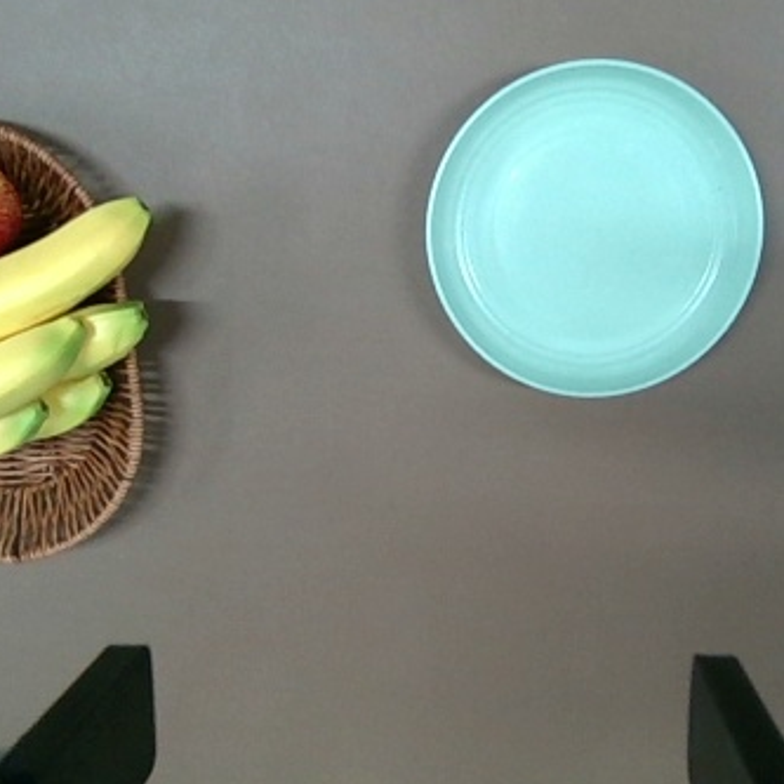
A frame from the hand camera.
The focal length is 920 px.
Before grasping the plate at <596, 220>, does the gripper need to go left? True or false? False
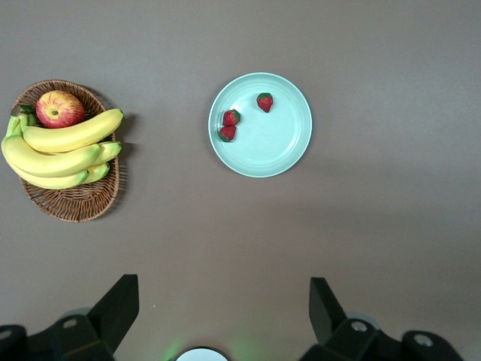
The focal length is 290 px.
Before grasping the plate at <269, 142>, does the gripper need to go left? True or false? False
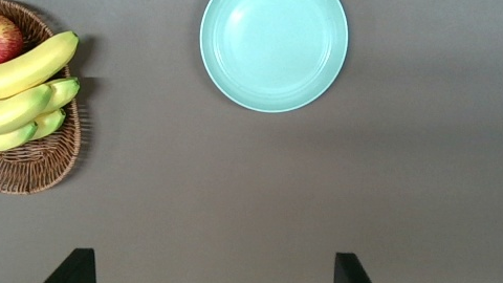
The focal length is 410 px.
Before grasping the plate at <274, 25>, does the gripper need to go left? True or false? False
